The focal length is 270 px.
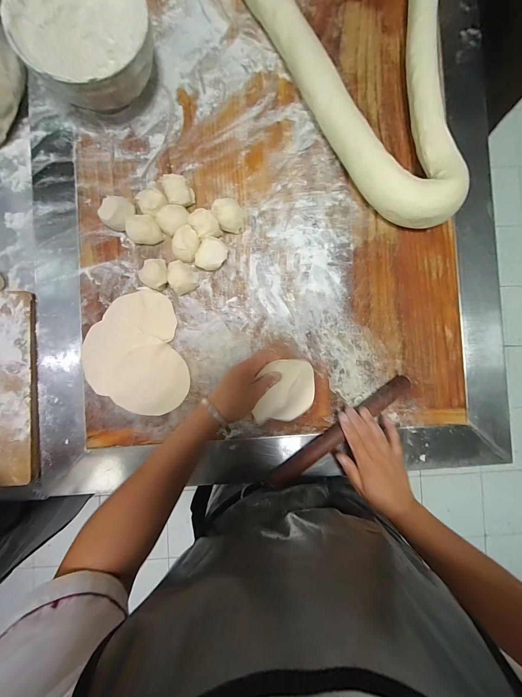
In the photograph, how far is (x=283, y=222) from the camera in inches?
18.20

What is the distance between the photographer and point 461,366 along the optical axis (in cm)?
46.8

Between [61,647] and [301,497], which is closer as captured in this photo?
[61,647]

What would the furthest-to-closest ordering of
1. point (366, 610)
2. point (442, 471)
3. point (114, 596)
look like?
point (442, 471) > point (114, 596) > point (366, 610)

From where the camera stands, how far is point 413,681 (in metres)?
0.136

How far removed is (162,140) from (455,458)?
0.741 metres

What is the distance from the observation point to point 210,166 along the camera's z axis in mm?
462

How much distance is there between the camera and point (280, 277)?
1.511 feet

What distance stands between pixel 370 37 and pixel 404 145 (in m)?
0.207

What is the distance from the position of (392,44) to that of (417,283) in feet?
1.415

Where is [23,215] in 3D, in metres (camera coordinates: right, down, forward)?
(-0.405, -0.228, 0.457)

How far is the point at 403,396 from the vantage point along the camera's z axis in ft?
1.512

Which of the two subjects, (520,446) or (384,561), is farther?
(520,446)

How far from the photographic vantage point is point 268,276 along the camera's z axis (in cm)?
45.9

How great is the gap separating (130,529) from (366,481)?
0.317m

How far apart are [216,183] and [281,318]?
25.7cm

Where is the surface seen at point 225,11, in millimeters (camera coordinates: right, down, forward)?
(-61, -588, 468)

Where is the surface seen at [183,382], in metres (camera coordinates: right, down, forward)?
(-0.130, 0.057, 0.447)

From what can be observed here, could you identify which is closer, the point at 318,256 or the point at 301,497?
the point at 301,497

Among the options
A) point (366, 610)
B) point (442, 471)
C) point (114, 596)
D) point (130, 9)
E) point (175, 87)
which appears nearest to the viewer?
point (366, 610)

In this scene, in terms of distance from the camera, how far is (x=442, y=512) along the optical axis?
1294 millimetres

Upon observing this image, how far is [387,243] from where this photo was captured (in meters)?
0.469

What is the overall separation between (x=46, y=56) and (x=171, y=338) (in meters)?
0.437
